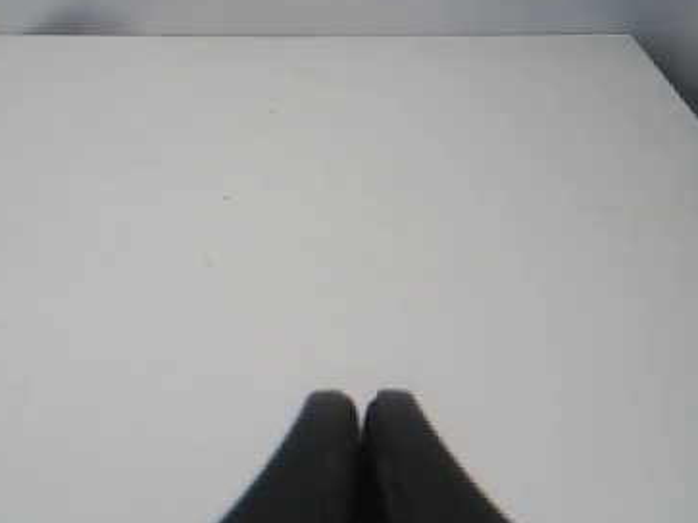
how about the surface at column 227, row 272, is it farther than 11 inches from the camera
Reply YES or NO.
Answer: YES.
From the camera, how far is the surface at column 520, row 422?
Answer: 15.1 inches.
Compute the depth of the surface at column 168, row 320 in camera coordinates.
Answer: 17.0 inches.
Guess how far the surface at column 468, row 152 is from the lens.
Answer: 22.7 inches.
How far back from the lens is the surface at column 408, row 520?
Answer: 3.4 inches.
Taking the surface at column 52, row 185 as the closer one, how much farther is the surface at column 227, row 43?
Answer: 7.4 inches.
